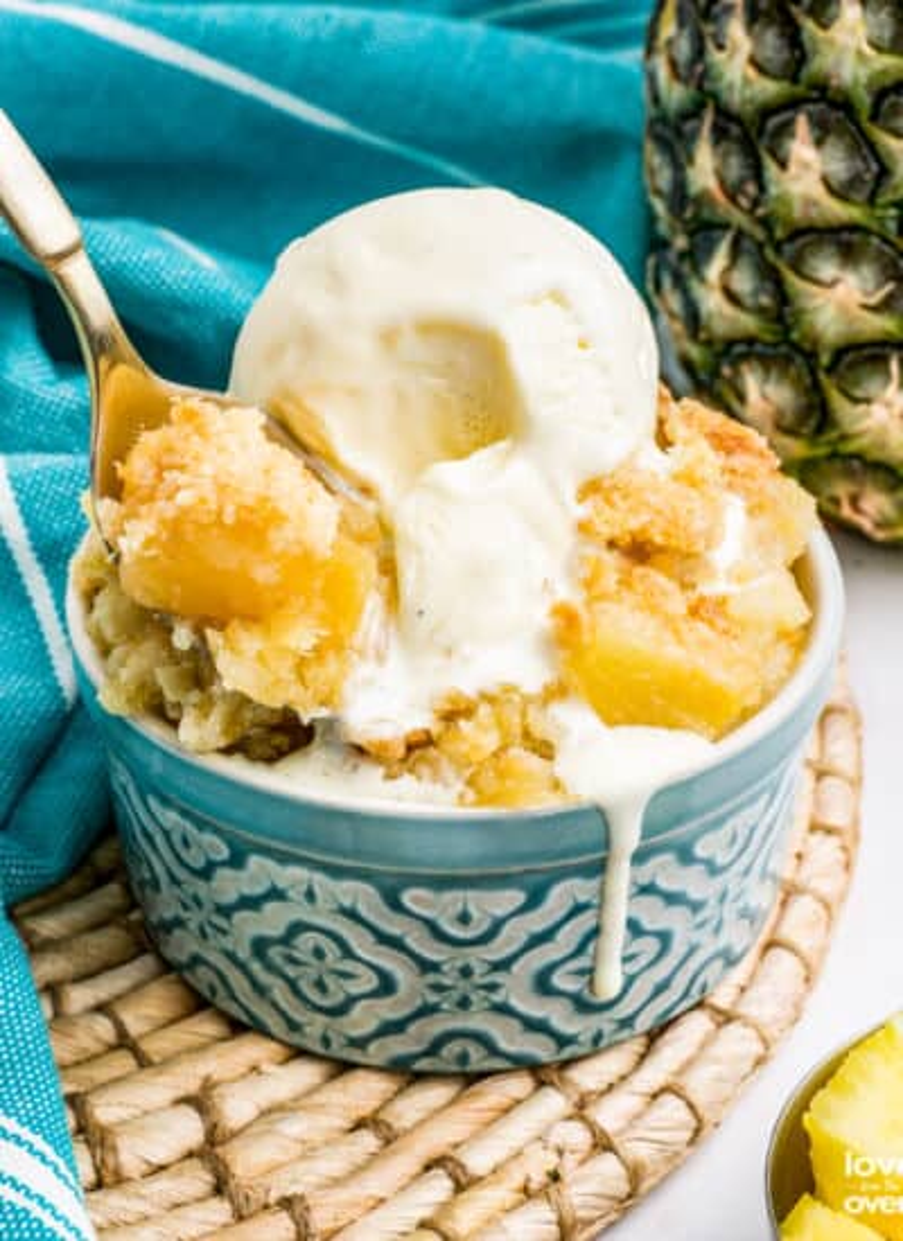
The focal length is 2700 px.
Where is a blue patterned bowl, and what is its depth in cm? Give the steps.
Location: (454, 892)
Opposite edges: (150, 912), (779, 865)
Size in pixels = sqrt((779 - 150)**2 + (912 - 865)**2) = 631 px
Real size ~ 8.0 cm
Distance from the camera = focal length * real size / size in pixels = 2700 * 8.0 / 631 = 34.2 cm
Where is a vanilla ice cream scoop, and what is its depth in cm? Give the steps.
Location: (459, 420)
Opposite edges: (445, 190), (472, 691)
Size in pixels = sqrt((472 - 445)**2 + (691 - 190)**2) = 502 px
Real size ~ 6.3 cm
Distance from the camera = focal length * real size / size in pixels = 2700 * 6.3 / 502 = 33.9 cm
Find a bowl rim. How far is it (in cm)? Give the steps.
Location: (723, 750)
Opposite edges: (100, 709), (831, 662)
Size in pixels = sqrt((831 - 100)**2 + (709 - 662)**2) = 733 px
Real size ~ 9.5 cm
Distance from the camera = focal length * real size / size in pixels = 2700 * 9.5 / 733 = 35.0 cm
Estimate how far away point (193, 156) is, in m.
0.455
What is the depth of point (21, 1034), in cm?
34.6
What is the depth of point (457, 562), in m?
0.332
